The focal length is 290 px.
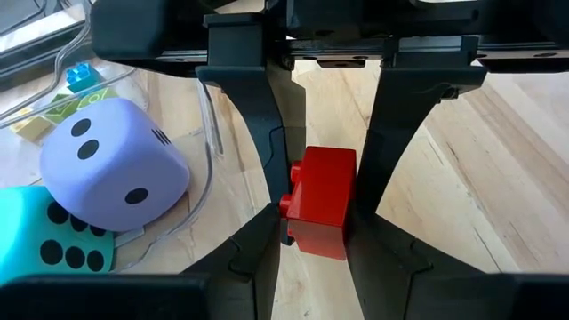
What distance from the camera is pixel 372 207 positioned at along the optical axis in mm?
110

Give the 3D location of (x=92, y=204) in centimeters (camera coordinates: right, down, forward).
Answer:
(-14.0, 3.0, 20.6)

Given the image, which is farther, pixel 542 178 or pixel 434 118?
pixel 434 118

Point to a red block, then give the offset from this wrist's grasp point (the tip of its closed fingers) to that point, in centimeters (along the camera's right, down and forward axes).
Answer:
[320, 200], offset (0.1, -0.7, -1.3)

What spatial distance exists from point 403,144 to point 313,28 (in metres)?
0.049

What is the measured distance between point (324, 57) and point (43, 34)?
593 mm

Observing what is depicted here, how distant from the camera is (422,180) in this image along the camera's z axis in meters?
0.227

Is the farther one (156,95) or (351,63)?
(156,95)

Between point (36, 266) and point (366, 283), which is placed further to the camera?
point (36, 266)

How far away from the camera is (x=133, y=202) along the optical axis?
22.7 cm

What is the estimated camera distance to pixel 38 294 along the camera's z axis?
35mm

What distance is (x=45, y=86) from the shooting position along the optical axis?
0.413 meters

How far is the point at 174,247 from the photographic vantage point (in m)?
0.246

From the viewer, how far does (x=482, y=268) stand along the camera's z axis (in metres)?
0.189

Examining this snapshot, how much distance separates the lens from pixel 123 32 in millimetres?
104

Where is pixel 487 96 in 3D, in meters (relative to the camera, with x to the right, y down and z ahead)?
(0.176, -0.058, 0.250)

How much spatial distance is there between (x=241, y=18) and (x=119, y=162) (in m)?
0.152

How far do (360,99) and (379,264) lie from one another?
0.755 feet
